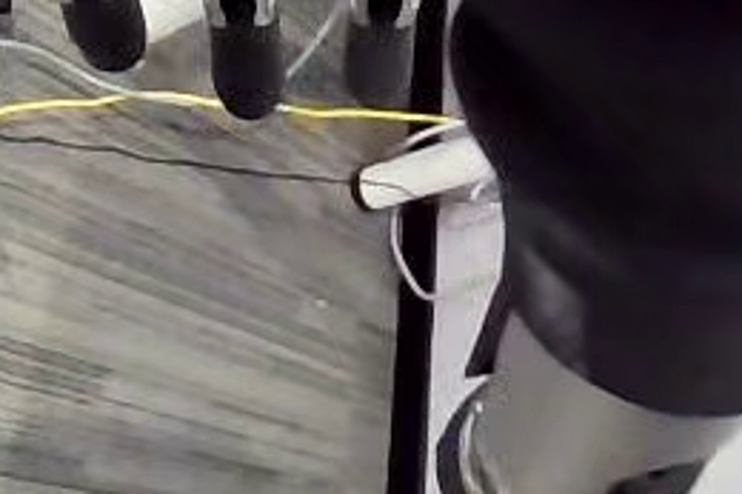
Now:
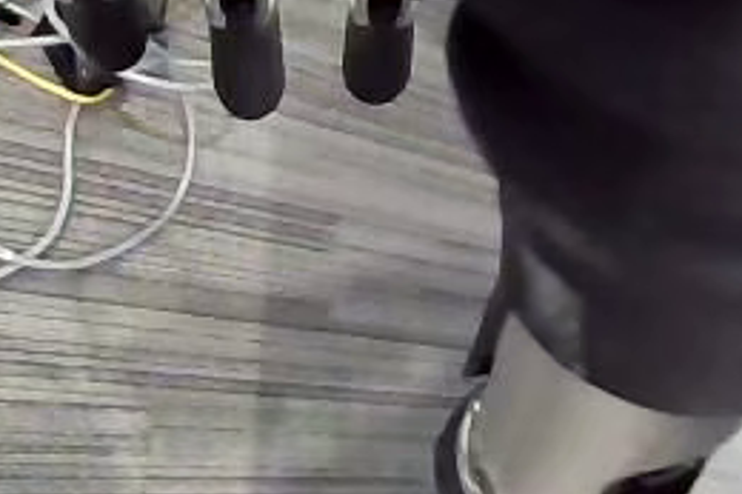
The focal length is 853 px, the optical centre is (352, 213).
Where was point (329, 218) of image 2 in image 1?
[97, 370]
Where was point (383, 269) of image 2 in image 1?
[146, 426]
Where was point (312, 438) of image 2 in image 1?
out of view
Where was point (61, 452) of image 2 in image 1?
out of view
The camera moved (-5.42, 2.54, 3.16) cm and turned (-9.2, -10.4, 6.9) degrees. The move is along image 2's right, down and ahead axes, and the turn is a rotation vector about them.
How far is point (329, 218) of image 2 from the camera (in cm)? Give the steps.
Match in image 1: (97, 370)
Lens distortion: small
Corrected for the turn = (97, 370) rotated by (9.2, 10.4, -6.9) degrees = (273, 247)
Parallax in x = 273 − 329 = -56 px
Pixels from centre = 273 − 352 = -79 px
Depth = (focal length × move right − pixels from centre × move ahead) ÷ parallax = (853 × (-5.42) − (-79) × 3.16) ÷ (-56) = (-4623.26 − (-249.64)) ÷ (-56) = -4373.62 ÷ (-56) = 78.1 cm
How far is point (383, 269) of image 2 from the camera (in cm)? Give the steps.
Match in image 1: (146, 426)
Lens distortion: small
Corrected for the turn = (146, 426) rotated by (9.2, 10.4, -6.9) degrees = (325, 294)
Parallax in x = 325 − 383 = -58 px
Pixels from centre = 325 − 352 = -27 px
Depth = (focal length × move right − pixels from centre × move ahead) ÷ parallax = (853 × (-5.42) − (-27) × 3.16) ÷ (-58) = (-4623.26 − (-85.32)) ÷ (-58) = -4537.94 ÷ (-58) = 78.2 cm
